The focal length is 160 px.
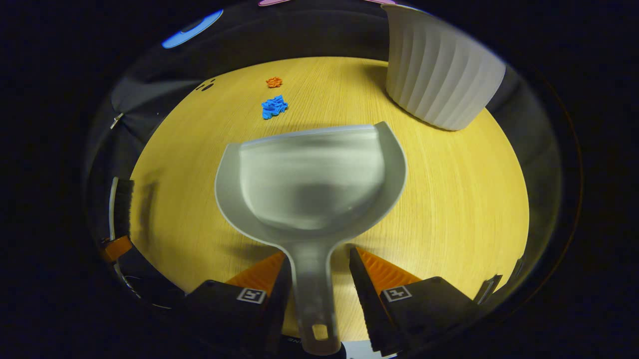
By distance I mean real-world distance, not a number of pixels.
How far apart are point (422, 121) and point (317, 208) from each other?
23.5 cm

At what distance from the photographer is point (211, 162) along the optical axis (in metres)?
0.205

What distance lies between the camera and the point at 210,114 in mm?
262

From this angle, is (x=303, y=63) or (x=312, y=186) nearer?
(x=312, y=186)

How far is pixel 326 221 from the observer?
0.155m

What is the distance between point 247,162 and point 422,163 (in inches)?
9.00

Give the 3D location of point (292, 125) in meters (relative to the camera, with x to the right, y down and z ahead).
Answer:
(-0.041, -0.097, 0.219)

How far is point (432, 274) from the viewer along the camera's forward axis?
121mm

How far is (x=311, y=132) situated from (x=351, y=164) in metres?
0.065

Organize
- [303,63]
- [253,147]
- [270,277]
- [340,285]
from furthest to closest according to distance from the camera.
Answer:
[303,63] → [253,147] → [340,285] → [270,277]

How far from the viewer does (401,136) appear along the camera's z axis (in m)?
0.199

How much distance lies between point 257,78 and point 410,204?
462mm

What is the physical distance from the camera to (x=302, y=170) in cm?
17.6

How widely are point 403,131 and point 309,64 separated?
0.344 meters

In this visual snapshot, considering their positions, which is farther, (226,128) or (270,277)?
(226,128)

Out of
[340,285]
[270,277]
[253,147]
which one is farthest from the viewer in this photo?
[253,147]

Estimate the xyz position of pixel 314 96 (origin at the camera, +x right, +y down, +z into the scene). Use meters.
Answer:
(-0.011, -0.177, 0.248)

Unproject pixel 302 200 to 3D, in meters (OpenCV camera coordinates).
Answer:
(-0.019, 0.020, 0.166)

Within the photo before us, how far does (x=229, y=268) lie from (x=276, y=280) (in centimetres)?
10.5

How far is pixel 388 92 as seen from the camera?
226mm

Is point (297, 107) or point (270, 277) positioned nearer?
point (270, 277)

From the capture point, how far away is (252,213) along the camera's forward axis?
0.535 feet

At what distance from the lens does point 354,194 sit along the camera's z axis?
16.4cm
